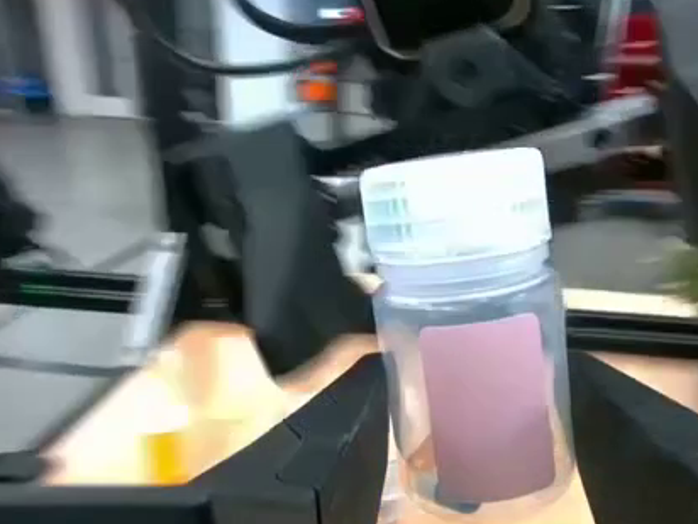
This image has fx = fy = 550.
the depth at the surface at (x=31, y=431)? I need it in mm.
485
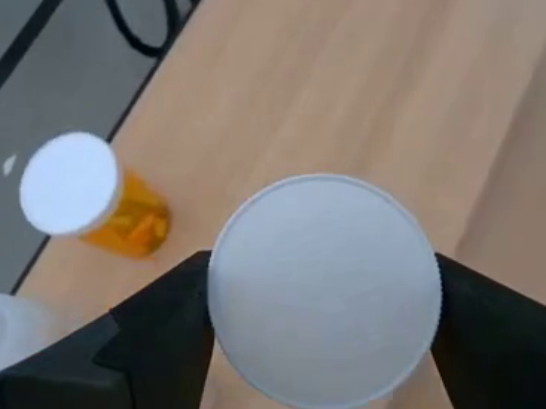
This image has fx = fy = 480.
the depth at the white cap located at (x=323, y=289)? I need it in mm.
88
